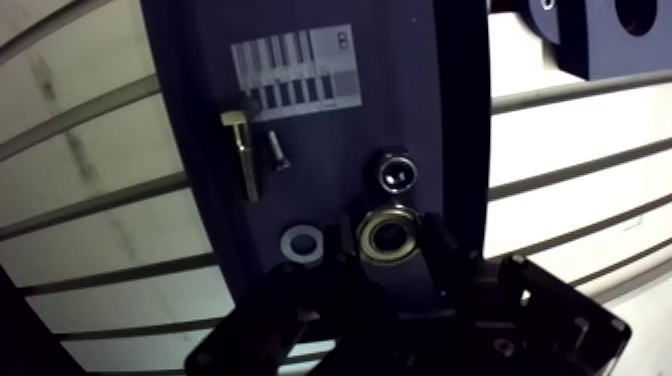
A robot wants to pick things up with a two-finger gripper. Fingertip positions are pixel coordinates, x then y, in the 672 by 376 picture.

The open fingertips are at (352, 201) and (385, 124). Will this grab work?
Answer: No

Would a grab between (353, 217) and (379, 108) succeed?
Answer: No

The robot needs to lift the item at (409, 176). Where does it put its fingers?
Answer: [[350, 189], [433, 148]]

